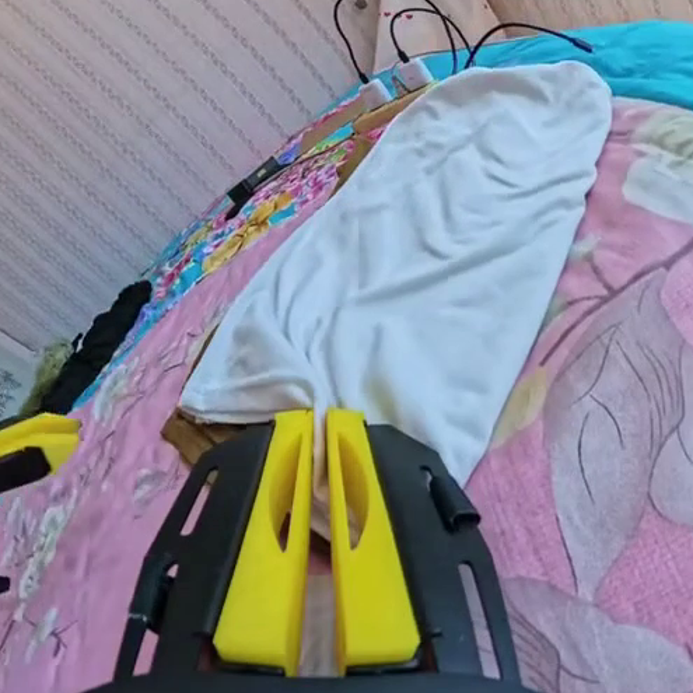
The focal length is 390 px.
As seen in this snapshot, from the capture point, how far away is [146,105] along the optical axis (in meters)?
1.184

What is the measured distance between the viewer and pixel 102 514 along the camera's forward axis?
25.6 cm

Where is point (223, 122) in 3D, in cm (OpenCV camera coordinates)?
(-42.7, -82.9, 128.4)

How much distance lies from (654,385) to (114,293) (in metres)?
1.846

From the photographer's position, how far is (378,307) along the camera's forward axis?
0.184m

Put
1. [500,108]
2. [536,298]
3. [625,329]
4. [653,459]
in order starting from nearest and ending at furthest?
1. [653,459]
2. [625,329]
3. [536,298]
4. [500,108]

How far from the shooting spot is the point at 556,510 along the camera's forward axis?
86 mm

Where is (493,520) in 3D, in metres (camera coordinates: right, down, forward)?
(0.040, 0.045, 0.094)

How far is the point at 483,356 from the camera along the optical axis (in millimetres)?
139

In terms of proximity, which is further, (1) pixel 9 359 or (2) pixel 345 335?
(1) pixel 9 359

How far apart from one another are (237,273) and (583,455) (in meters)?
0.404

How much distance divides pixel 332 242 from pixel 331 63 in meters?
1.357

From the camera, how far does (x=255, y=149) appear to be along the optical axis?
4.464ft

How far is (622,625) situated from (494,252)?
0.149m

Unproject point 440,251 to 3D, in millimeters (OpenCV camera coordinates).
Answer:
(45, -46, 186)

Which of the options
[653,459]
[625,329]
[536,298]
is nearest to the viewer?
[653,459]

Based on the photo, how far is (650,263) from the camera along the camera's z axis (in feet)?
0.385

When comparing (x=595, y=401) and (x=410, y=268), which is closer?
(x=595, y=401)

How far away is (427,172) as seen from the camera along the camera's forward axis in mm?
239

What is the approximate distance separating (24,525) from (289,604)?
0.637 m

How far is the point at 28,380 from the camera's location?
4.778 feet

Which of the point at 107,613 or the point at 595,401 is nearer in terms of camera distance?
the point at 595,401

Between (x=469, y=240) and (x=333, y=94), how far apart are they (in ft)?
4.621
